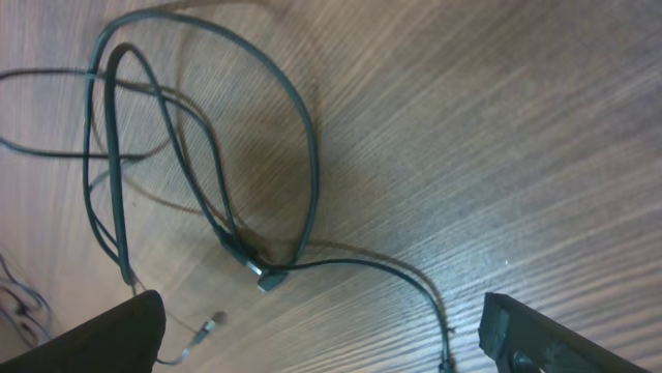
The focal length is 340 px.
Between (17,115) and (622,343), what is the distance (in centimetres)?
49.0

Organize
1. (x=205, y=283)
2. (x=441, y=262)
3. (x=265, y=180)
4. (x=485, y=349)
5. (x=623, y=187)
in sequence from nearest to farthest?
(x=485, y=349) < (x=623, y=187) < (x=441, y=262) < (x=265, y=180) < (x=205, y=283)

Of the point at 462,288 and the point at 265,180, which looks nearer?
the point at 462,288

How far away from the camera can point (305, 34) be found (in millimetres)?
165

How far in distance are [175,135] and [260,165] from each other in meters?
0.07

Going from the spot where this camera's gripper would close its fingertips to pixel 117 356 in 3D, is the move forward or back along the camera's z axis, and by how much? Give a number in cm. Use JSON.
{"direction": "back", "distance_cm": 2.0}

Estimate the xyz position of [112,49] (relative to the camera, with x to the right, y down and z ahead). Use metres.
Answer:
(-0.147, -0.093, 0.226)

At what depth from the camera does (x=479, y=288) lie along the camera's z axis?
0.18 meters

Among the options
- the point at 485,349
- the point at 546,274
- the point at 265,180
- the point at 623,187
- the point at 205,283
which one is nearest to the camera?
the point at 485,349

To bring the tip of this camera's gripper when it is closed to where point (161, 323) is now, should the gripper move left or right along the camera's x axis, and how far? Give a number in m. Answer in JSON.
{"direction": "left", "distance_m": 0.047}

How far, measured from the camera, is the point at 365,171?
0.602 feet

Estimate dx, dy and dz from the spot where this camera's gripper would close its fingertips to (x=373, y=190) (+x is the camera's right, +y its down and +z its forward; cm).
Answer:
(2.6, -3.2, 9.1)

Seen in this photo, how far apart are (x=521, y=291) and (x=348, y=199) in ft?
0.34

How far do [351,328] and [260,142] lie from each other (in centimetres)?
14.8

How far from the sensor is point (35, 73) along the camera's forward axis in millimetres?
276

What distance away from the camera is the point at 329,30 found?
15.9 centimetres

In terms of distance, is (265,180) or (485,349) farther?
(265,180)

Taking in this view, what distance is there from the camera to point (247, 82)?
191mm

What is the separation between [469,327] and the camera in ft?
0.65

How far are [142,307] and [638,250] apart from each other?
190mm

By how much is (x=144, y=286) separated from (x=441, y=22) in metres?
0.37

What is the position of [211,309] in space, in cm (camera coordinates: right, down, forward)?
(-11.0, 11.7, 31.8)

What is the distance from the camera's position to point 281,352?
29.8 cm

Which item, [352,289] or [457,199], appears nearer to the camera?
[457,199]

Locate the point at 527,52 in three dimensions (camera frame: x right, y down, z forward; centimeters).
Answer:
(7.8, -5.2, 13.0)

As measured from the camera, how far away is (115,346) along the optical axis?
73 mm

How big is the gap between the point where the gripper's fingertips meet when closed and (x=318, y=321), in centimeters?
17.6
